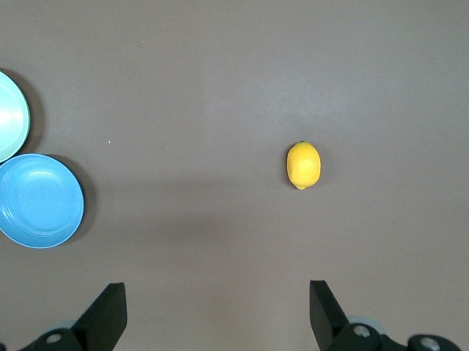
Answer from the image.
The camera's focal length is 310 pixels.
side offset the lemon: right: 13.3 centimeters
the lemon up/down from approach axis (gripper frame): up: 3.8 centimeters
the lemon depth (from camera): 56.7 centimeters
